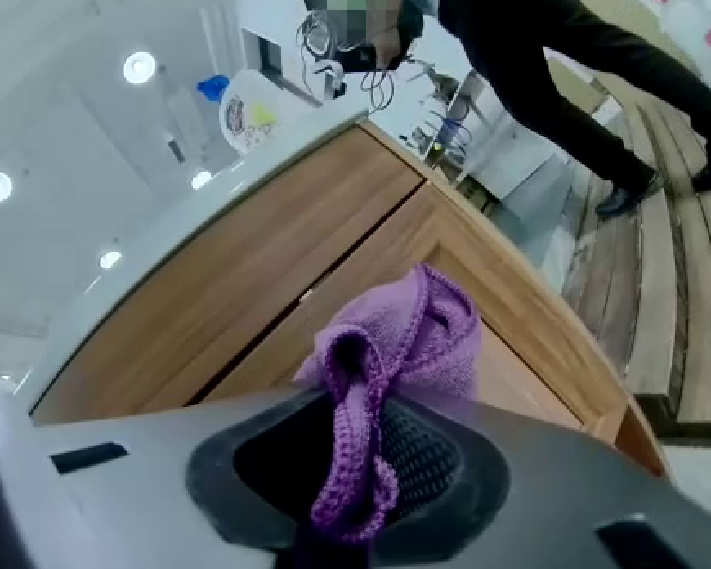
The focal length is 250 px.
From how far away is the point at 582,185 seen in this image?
0.805 metres

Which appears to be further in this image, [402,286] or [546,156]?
[546,156]

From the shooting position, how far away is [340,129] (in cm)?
16.5

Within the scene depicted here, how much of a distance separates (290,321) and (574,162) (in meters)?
1.523

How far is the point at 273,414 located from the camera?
0.072 metres

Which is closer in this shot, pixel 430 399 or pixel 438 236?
pixel 430 399

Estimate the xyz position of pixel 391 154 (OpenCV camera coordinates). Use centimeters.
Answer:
(2.7, -9.8, 16.9)

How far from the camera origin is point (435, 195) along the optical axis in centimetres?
16.2

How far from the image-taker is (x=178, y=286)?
0.123 metres

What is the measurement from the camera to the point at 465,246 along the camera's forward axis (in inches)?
6.12

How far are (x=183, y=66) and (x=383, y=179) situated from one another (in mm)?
5261

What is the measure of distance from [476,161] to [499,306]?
7.345ft

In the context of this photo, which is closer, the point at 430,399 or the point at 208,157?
the point at 430,399

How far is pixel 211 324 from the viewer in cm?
12.3

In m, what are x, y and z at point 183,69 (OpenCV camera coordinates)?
(-2.961, -3.569, 2.751)

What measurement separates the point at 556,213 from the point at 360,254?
3.463 ft

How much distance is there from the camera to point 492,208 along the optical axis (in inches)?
80.80

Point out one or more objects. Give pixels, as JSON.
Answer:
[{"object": "purple knitted cloth", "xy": [394, 340]}]
